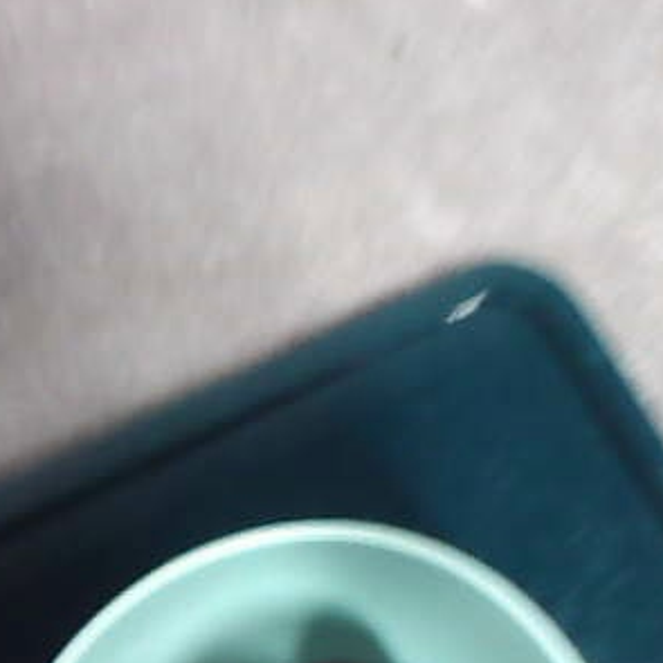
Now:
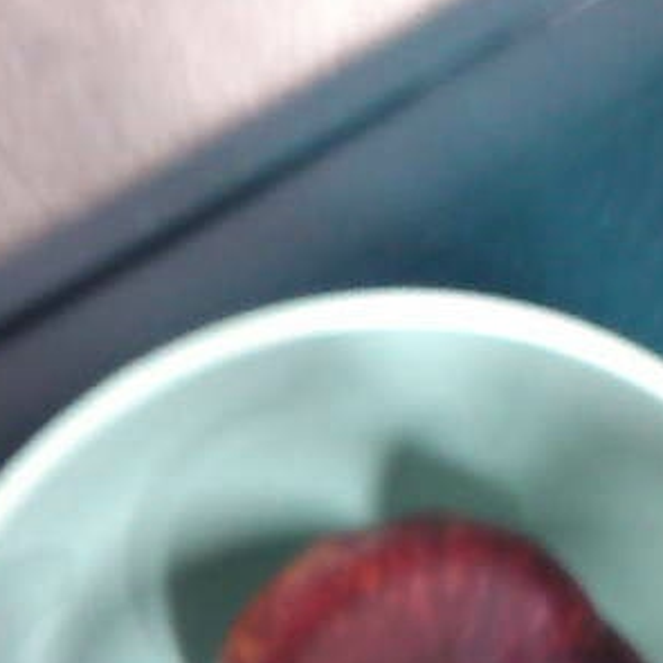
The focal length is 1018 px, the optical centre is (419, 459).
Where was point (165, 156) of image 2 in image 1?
[165, 397]
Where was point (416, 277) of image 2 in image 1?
[334, 494]
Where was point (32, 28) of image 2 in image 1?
[80, 301]
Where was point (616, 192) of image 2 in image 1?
[474, 447]
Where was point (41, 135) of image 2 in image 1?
[79, 376]
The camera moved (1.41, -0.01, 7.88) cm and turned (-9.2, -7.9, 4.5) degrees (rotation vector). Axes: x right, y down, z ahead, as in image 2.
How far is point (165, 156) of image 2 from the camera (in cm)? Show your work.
In image 1: (165, 397)
Lens distortion: small
Without the rotation = (165, 397) rotated by (9.2, 7.9, -4.5) degrees = (296, 248)
Disparity in x = 296 − 165 = 131 px
Pixels from centre = 296 − 419 = -123 px
Depth = (focal length × move right − pixels from centre × move ahead) / disparity = (1018 × 1.41 − (-123) × 7.88) / 131 = (1435.38 − (-969.24)) / 131 = 2404.62 / 131 = 18.4 cm
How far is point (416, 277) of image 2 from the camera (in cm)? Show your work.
In image 1: (334, 494)
Lens distortion: small
Without the rotation = (334, 494) rotated by (9.2, 7.9, -4.5) degrees = (471, 331)
Disparity in x = 471 − 416 = 55 px
Pixels from centre = 471 − 419 = 52 px
Depth = (focal length × move right − pixels from centre × move ahead) / disparity = (1018 × 1.41 − 52 × 7.88) / 55 = (1435.38 − 409.76) / 55 = 1025.62 / 55 = 18.6 cm
